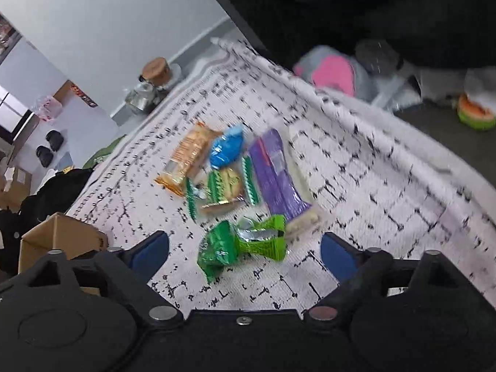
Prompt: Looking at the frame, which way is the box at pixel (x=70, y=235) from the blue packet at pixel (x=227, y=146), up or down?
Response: Down.

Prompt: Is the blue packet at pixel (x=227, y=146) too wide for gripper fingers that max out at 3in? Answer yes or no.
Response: No.

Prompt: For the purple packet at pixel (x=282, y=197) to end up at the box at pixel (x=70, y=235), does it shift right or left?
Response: Left.

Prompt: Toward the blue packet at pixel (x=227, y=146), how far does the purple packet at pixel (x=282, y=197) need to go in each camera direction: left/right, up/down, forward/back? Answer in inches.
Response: 2.2in to the left, then 2.1in up, then 2.5in forward.

